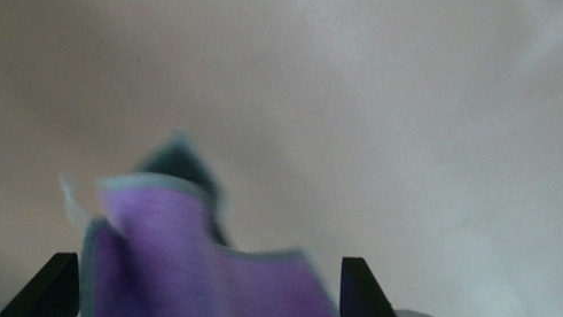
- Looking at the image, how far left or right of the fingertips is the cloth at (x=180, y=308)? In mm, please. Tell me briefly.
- About 9 mm to the left, I think.
